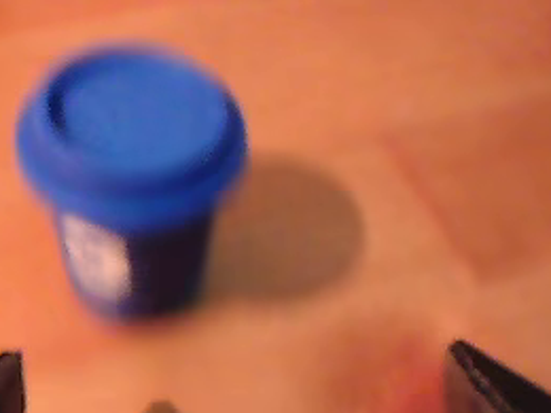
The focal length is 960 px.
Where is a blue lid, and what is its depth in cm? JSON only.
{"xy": [130, 140], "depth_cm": 14.3}
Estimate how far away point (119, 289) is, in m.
0.16
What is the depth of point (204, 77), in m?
0.15
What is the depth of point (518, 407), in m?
0.11
